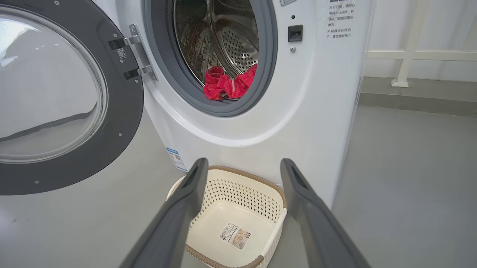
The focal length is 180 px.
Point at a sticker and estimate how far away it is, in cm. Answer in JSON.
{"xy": [234, 235], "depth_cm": 50.4}
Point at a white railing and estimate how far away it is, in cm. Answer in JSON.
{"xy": [408, 54], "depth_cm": 82.6}
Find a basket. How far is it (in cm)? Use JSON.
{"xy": [244, 205], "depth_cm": 57.2}
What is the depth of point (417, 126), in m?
0.736
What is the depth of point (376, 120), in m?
0.820
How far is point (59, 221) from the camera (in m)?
0.677
